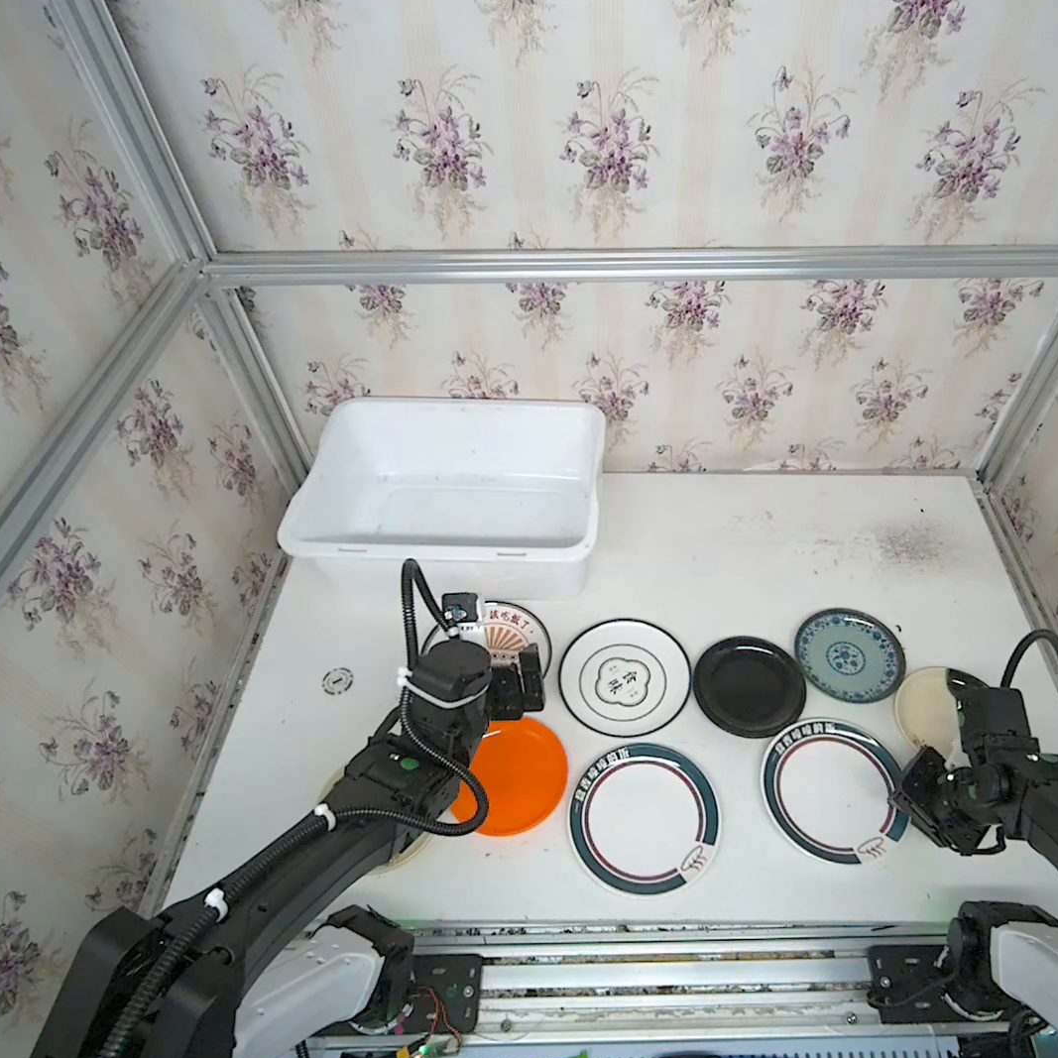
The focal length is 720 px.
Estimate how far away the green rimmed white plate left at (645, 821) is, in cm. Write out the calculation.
Actual size ≈ 17.6 cm
Edge pixels: (591, 875), (699, 767)
Size in the image = √((699 - 591)² + (875 - 767)²) = 153 px
Depth = focal length · actual size / size in the image = 720 · 17.6 / 153 = 82.8 cm
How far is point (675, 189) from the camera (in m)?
0.960
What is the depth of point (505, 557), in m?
0.934
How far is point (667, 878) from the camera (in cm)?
80.8
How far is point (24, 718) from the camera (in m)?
0.701
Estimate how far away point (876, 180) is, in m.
0.948
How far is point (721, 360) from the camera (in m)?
1.153
